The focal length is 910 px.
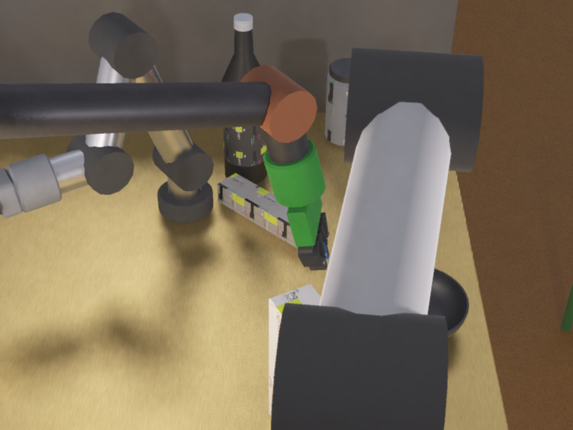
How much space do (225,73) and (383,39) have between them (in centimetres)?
42.0

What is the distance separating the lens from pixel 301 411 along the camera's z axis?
17.36 inches

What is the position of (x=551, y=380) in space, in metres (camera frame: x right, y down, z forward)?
(0.689, 0.428, 2.363)

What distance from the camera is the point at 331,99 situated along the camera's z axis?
1.640 metres

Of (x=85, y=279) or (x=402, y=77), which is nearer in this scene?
(x=402, y=77)

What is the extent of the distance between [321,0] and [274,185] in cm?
72.4

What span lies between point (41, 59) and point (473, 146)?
1.419 meters

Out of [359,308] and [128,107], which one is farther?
[128,107]

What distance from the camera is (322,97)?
1861mm

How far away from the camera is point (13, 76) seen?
1.851 metres

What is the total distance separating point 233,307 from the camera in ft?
4.440

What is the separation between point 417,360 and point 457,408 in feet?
2.640

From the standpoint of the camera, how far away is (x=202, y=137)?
1.712 metres

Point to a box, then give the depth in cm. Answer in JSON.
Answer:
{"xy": [256, 206], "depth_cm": 148.6}

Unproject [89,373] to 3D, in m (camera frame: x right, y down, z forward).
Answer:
(-0.270, 0.217, 1.247)

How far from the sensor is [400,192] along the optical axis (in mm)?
520

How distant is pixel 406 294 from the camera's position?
18.97 inches

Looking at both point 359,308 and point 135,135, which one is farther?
point 135,135
